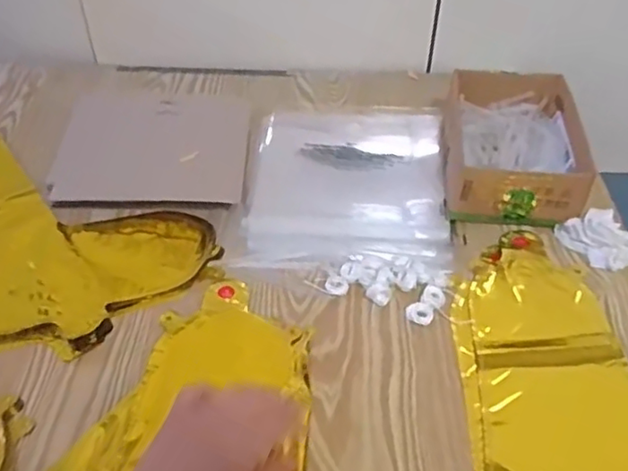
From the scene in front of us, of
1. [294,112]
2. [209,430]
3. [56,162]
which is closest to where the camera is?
[209,430]

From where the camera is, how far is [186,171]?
688mm

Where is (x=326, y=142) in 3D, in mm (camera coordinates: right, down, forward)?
(14, -108, 747)

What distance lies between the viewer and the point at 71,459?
1.548 feet

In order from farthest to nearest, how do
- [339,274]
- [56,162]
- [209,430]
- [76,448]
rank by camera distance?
1. [56,162]
2. [339,274]
3. [76,448]
4. [209,430]

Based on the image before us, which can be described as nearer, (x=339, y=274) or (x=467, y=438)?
(x=467, y=438)

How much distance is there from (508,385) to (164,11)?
0.69 meters

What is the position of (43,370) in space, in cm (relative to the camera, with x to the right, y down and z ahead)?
(-22.9, 11.4, 53.0)

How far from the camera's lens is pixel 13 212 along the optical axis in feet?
2.17

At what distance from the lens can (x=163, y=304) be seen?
1.904 ft

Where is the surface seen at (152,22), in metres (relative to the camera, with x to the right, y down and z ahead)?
(-0.233, -0.307, 0.906)

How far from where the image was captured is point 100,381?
1.718 feet

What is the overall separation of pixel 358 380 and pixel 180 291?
0.18 meters

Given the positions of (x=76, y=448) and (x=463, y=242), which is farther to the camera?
(x=463, y=242)

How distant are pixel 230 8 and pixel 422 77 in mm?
296

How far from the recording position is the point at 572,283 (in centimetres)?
60.7

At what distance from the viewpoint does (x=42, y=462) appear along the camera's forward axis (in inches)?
18.57

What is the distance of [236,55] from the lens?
38.09 inches

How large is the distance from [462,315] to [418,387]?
0.279ft

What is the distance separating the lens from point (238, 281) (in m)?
0.60

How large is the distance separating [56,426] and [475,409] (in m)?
0.33

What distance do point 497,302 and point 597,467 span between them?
161 mm
